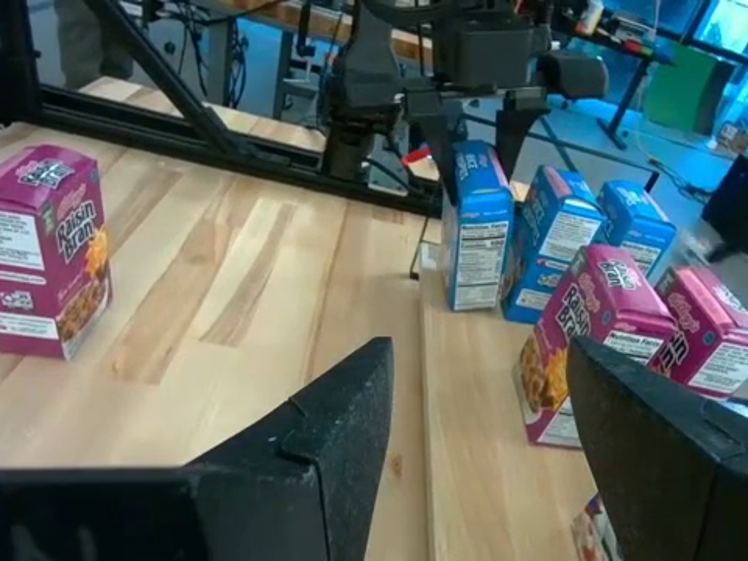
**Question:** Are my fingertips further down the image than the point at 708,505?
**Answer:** no

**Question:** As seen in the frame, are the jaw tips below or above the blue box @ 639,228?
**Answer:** below

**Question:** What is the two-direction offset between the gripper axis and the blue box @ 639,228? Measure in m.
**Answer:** 0.147 m to the right, then 0.052 m down

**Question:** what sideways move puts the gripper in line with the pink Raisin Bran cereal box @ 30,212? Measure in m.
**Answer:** 0.242 m to the left

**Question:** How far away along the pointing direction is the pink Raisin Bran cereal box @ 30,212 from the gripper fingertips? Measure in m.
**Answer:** approx. 0.178 m

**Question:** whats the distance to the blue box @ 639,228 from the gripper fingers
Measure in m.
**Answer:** approx. 0.338 m

